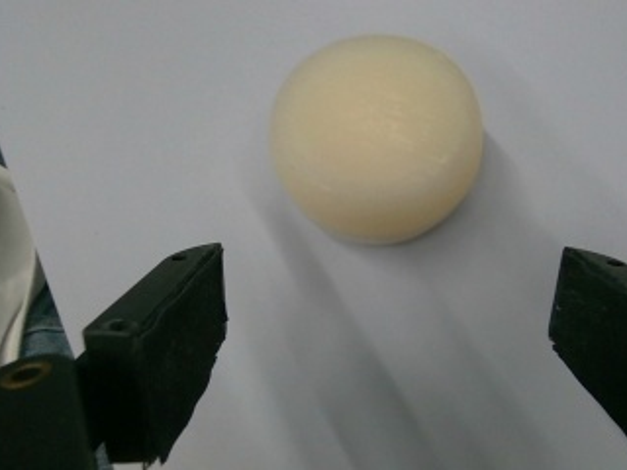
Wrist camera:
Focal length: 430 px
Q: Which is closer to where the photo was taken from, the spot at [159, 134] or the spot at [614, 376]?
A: The spot at [614, 376].
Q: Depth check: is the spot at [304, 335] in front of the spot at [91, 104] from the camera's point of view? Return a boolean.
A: True
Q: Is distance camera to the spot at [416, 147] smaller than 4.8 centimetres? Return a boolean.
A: False
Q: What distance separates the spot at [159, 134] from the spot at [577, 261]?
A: 15.3 centimetres.
